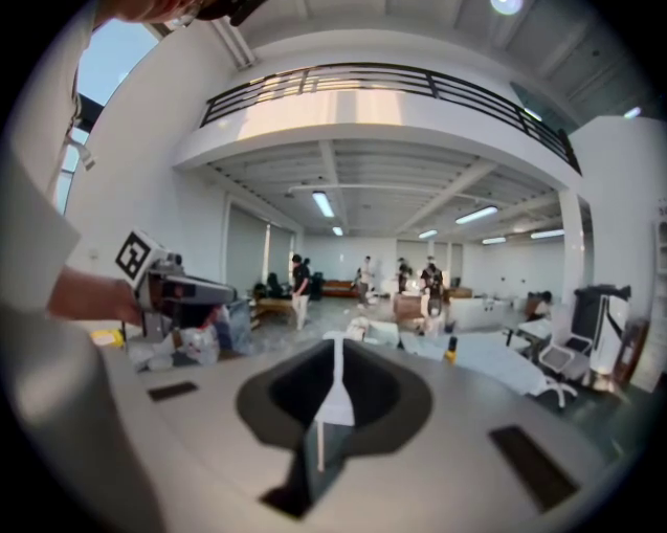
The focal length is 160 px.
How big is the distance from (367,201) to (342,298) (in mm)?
3676

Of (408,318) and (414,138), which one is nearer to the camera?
(414,138)

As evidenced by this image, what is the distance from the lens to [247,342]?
2471mm

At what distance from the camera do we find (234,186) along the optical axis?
8.275 ft

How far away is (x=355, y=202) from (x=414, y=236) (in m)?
2.52

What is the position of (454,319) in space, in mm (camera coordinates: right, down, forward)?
(3041, 1370, 3250)

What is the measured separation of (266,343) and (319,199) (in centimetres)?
274.0

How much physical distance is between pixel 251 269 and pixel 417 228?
16.691ft

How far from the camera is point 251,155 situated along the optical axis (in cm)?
176.0

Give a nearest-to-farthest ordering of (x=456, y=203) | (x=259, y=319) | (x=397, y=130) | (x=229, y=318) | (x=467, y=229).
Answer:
(x=397, y=130)
(x=229, y=318)
(x=456, y=203)
(x=259, y=319)
(x=467, y=229)

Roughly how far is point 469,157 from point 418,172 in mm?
773

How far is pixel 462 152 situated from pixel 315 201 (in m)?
3.03

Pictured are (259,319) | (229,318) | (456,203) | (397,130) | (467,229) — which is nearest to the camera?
(397,130)

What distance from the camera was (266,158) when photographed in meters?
1.87

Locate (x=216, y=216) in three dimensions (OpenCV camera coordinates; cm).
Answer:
(-207.8, -87.3, 234.9)

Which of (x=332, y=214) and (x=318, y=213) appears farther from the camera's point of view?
(x=318, y=213)

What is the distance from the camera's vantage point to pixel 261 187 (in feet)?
9.36

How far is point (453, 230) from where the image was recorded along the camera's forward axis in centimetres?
433.9

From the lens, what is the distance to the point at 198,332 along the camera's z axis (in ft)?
4.81

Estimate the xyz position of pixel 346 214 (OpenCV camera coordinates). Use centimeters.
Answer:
(33.6, -141.6, 409.6)

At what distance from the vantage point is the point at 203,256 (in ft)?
7.09

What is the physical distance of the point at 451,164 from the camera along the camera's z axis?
160.5cm
